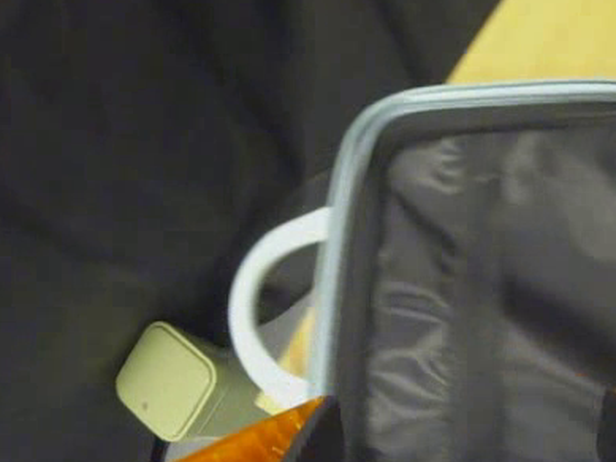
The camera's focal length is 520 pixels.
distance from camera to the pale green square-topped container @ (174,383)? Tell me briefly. Around 87.4 cm.
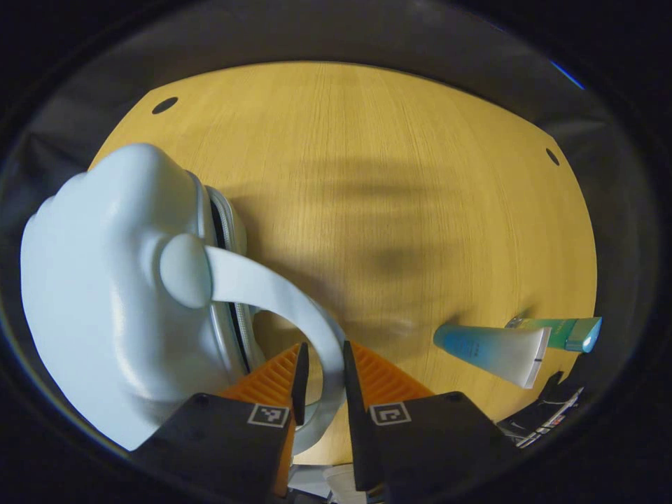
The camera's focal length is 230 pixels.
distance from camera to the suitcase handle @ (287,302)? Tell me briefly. Around 11.5 cm.
